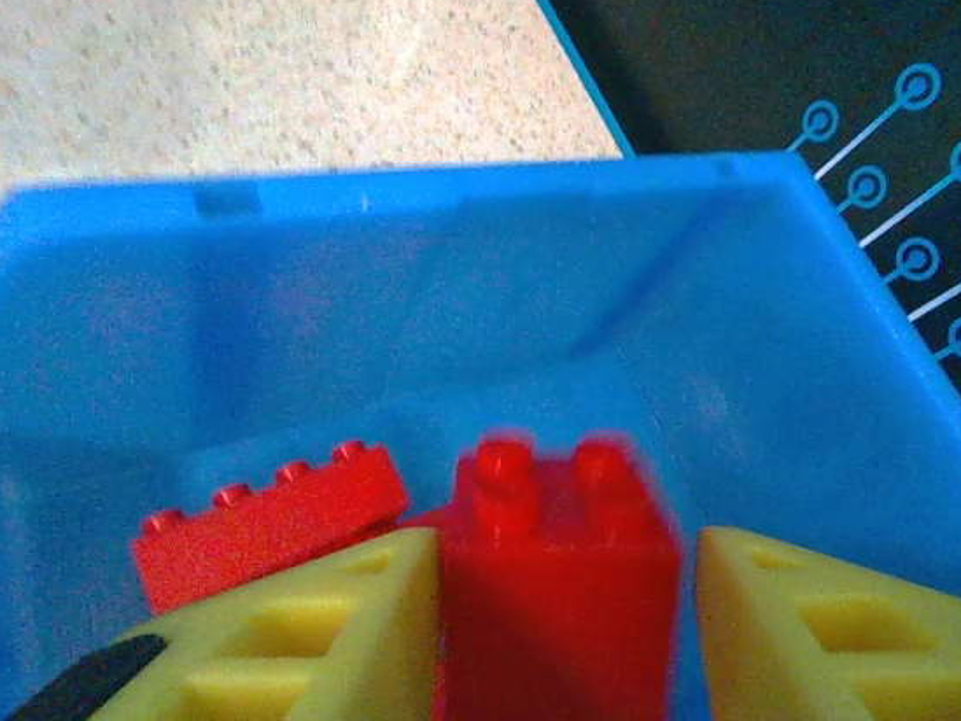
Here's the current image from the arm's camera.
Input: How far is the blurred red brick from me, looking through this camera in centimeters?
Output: ~8.9 centimetres.
